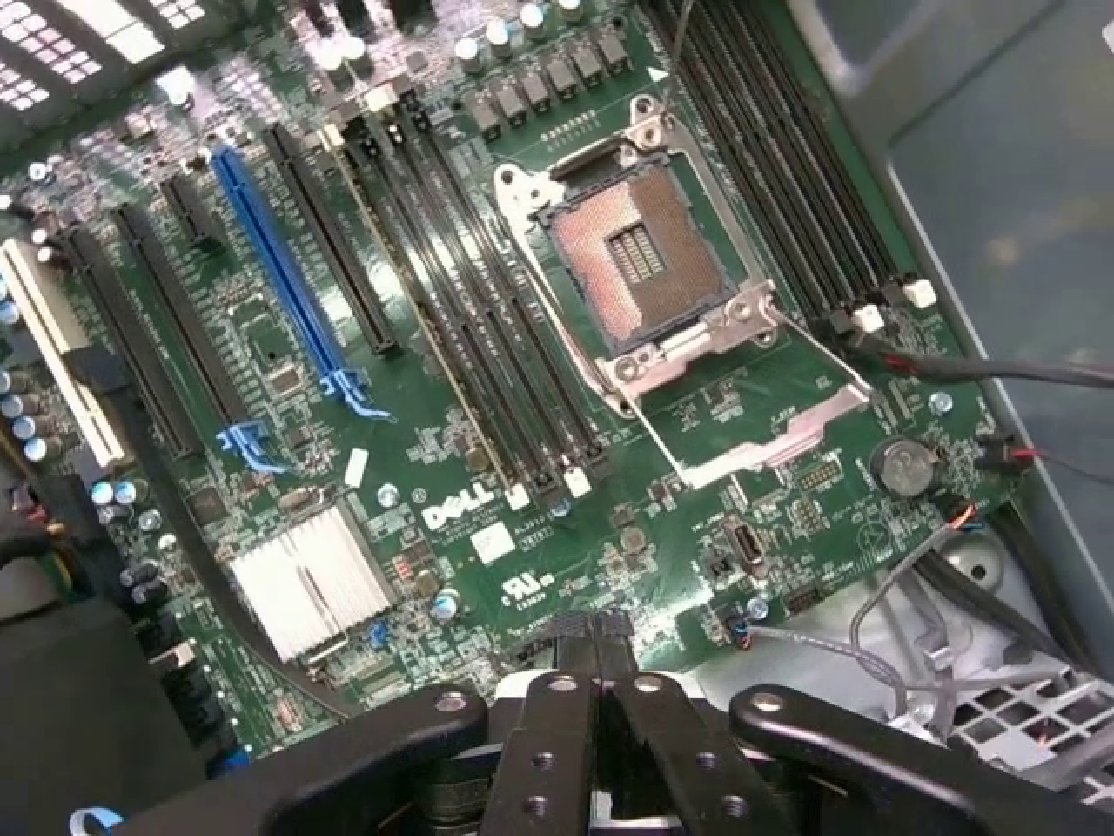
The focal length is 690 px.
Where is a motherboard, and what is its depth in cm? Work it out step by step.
Location: (423, 321)
Opposite edges: (111, 536), (852, 138)
Size in pixels = sqrt((852 - 111)^2 + (536 - 138)^2) = 841 px
True size: about 31.2 cm
Distance = focal length * true size / size in pixels = 690 * 31.2 / 841 = 25.6 cm
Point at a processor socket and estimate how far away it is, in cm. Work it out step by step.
Location: (648, 274)
Opposite edges: (600, 183), (675, 327)
Size in pixels = sqrt((675 - 600)^2 + (327 - 183)^2) = 162 px
True size: about 5.9 cm
Distance = focal length * true size / size in pixels = 690 * 5.9 / 162 = 25.1 cm
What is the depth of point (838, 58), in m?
0.244
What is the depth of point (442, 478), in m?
0.252
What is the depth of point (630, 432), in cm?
25.2
